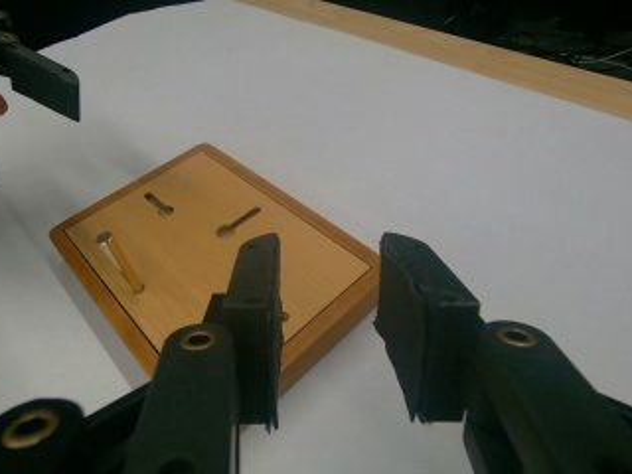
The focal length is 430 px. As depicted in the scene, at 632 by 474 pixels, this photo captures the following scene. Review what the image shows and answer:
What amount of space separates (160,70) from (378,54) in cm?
22.1

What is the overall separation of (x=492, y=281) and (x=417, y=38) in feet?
1.098

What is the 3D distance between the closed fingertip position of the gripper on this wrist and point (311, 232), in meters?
0.125

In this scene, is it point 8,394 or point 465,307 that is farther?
point 8,394

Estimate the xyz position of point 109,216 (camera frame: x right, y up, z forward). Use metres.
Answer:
(-0.128, 0.013, 0.259)

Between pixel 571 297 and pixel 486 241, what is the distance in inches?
2.00

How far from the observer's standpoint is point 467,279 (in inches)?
9.29

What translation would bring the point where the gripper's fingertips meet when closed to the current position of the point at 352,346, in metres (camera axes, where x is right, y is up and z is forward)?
(0.015, -0.048, 0.101)

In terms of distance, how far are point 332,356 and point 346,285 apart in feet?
0.116

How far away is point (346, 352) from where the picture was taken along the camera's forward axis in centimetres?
21.2

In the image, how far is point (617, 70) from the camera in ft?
5.244

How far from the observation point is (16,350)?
22.3 centimetres

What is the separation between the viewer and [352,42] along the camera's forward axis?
443 mm

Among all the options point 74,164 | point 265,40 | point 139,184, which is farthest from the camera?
point 265,40

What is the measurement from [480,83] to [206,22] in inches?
13.15

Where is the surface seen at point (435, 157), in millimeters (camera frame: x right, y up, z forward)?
(84, 57, 308)

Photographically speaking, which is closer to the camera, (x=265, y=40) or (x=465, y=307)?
(x=465, y=307)

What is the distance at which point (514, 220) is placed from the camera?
10.32 inches

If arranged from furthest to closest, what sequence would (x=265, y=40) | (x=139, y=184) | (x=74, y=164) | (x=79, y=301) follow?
(x=265, y=40), (x=74, y=164), (x=139, y=184), (x=79, y=301)

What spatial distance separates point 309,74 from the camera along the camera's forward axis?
15.92 inches

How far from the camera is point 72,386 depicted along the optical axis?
0.680 ft

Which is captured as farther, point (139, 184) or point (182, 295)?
point (139, 184)

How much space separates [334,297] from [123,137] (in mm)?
254

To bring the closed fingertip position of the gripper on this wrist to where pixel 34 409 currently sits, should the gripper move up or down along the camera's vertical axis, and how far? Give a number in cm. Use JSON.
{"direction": "down", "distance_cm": 1.7}

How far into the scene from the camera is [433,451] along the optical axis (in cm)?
18.0

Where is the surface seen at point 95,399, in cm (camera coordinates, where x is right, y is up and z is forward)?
(-10.7, -7.9, 20.2)

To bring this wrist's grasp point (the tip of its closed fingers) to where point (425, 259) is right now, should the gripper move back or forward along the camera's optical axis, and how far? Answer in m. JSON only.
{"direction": "back", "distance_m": 0.025}
